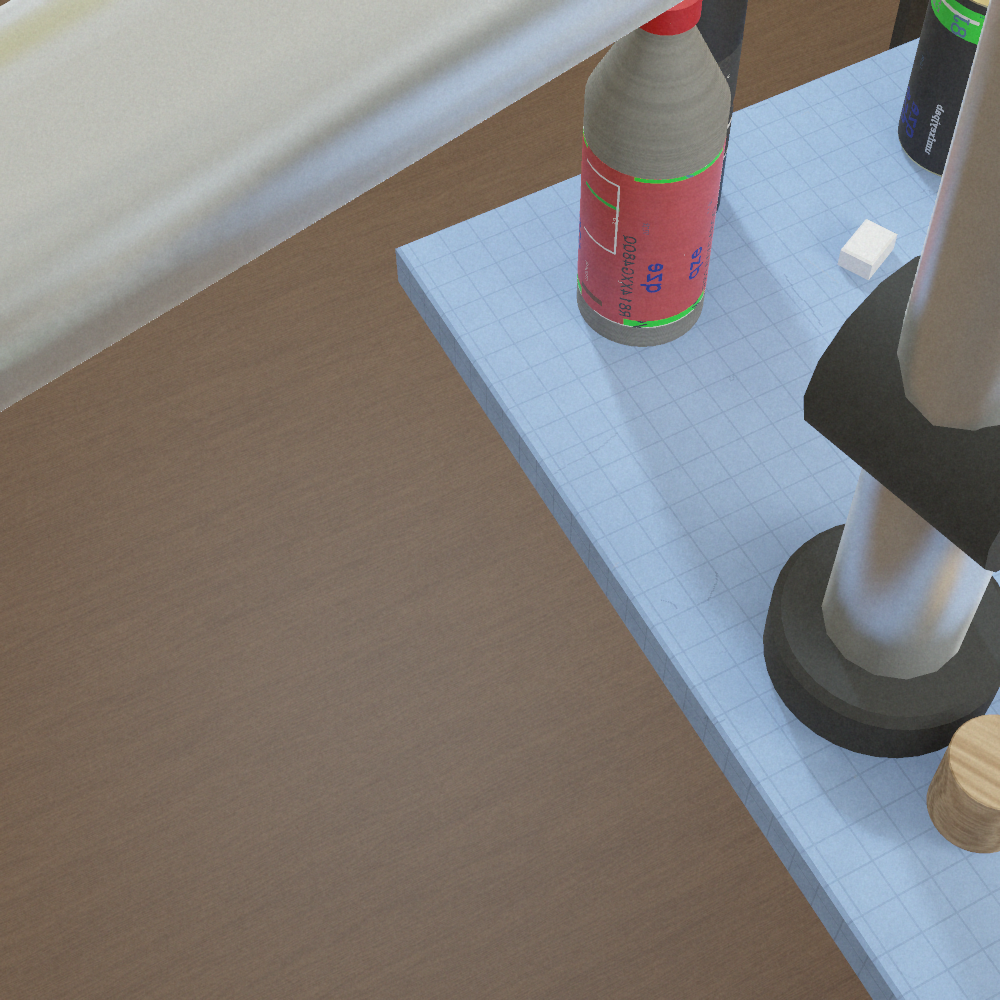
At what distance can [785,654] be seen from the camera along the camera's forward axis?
719mm

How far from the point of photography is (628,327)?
0.841 meters

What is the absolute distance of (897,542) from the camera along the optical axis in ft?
2.079

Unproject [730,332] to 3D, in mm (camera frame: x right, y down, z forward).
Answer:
(116, -84, 857)

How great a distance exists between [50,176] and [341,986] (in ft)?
4.647

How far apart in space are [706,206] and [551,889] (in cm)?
100.5

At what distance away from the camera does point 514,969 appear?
63.23 inches

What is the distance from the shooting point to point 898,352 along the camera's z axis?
0.576 metres

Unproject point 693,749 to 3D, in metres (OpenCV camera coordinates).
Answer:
(0.196, 0.253, 1.729)

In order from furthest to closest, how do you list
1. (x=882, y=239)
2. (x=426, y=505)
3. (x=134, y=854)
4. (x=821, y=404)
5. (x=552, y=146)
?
(x=552, y=146) > (x=426, y=505) > (x=134, y=854) > (x=882, y=239) > (x=821, y=404)

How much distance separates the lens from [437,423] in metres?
1.958

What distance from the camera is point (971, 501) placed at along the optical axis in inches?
22.38

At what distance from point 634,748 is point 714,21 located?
1063 millimetres

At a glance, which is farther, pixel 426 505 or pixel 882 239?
pixel 426 505

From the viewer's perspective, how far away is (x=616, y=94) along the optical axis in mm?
735

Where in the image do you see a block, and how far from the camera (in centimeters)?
(867,249), 86.9 centimeters

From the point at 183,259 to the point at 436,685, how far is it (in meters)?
1.496

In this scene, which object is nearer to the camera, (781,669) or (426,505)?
(781,669)
